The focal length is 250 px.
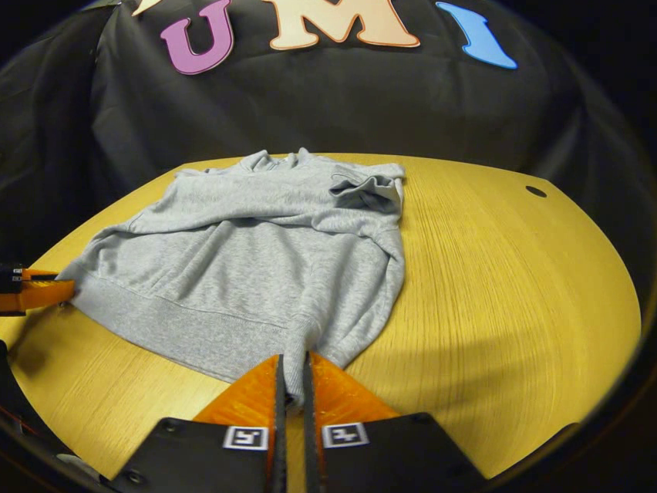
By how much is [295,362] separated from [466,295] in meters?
0.174

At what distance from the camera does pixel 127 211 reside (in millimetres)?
398

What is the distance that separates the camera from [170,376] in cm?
13.2

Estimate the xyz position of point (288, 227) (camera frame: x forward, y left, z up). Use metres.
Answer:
(0.290, 0.046, 0.026)

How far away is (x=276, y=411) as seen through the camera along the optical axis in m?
0.077

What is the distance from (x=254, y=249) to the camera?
9.97 inches

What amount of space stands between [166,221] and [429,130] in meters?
0.612

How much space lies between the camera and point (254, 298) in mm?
198

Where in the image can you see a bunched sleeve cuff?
[365,187]

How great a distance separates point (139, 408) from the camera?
0.100 m

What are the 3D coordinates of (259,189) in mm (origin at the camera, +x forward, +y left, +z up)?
(319, 91, 88)

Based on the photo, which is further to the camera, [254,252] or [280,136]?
[280,136]

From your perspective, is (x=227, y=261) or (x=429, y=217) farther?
(x=429, y=217)

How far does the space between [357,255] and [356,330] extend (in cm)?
8.7

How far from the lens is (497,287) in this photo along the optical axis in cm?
21.1

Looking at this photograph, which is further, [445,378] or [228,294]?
[228,294]

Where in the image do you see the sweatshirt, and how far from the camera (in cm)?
[253,268], 22.9 cm

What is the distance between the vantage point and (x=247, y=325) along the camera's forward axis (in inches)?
6.88

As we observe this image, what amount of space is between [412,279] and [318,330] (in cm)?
11.4
